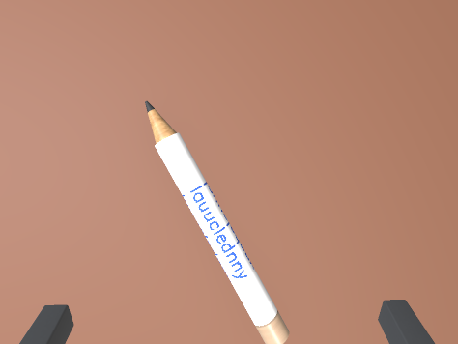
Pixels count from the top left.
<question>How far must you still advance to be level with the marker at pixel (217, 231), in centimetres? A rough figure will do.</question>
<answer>Approximately 6 centimetres.</answer>
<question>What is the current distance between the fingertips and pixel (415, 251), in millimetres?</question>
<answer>Approximately 138 millimetres.</answer>
